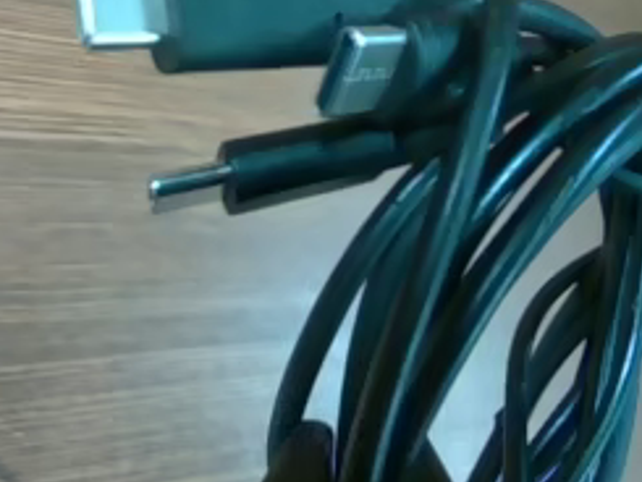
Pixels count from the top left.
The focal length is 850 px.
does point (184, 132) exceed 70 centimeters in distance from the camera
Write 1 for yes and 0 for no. 0
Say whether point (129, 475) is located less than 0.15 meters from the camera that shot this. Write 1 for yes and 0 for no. 0
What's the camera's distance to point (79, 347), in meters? It's about 0.308 meters away.
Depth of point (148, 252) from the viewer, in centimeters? 32.6 centimeters, roughly.
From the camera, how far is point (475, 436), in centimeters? 40.6 centimeters, roughly.
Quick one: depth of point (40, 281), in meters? I'd say 0.303 meters.
